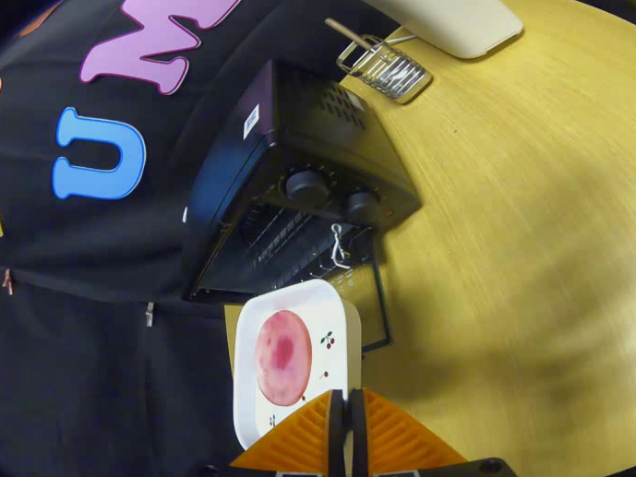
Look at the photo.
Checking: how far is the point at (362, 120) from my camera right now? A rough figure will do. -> 34 cm
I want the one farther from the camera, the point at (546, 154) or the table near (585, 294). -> the point at (546, 154)
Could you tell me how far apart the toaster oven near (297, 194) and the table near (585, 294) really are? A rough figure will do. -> 25 cm
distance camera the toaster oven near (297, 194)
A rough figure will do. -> 24 cm
